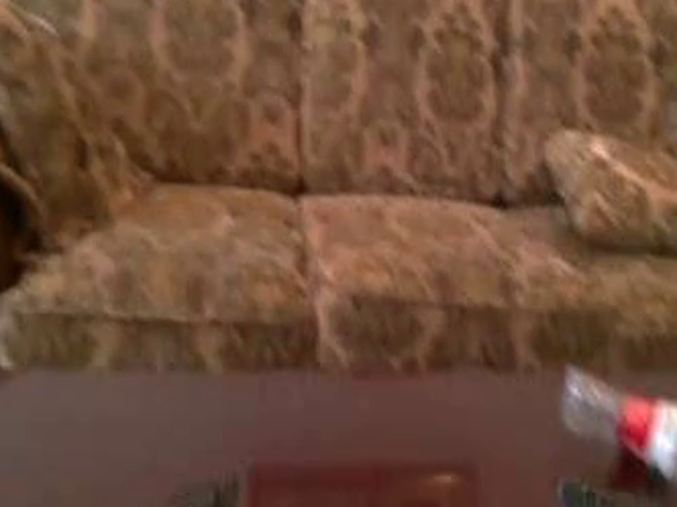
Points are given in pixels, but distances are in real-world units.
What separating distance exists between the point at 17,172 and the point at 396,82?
90.7cm

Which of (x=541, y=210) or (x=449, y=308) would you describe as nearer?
(x=449, y=308)

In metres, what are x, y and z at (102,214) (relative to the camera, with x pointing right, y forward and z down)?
(-0.459, 1.313, -0.057)

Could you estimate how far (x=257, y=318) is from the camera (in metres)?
1.14

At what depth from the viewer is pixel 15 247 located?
45.87 inches

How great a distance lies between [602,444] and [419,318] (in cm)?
51.6

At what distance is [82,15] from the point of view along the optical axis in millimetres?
1587

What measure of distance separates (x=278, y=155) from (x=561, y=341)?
2.600 feet

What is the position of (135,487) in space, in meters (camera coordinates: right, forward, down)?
(-0.174, 0.571, 0.151)

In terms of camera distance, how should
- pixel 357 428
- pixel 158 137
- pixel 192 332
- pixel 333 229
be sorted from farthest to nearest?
pixel 158 137 → pixel 333 229 → pixel 192 332 → pixel 357 428

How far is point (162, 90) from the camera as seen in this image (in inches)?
63.78

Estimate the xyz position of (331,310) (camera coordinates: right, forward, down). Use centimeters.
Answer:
(-1.1, 116.4, 7.5)

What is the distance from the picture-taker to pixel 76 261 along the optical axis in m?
1.16

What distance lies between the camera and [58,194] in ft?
4.02

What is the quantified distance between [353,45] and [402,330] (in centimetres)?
72.6

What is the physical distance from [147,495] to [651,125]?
1641mm

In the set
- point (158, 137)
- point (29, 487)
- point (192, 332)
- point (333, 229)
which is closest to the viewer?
point (29, 487)

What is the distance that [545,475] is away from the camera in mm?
622

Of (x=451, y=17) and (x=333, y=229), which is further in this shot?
(x=451, y=17)

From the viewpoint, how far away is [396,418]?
0.69 m

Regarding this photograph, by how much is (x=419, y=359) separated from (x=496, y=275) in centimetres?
19.9

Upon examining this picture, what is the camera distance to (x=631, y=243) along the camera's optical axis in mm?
1411

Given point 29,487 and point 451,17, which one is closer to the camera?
point 29,487
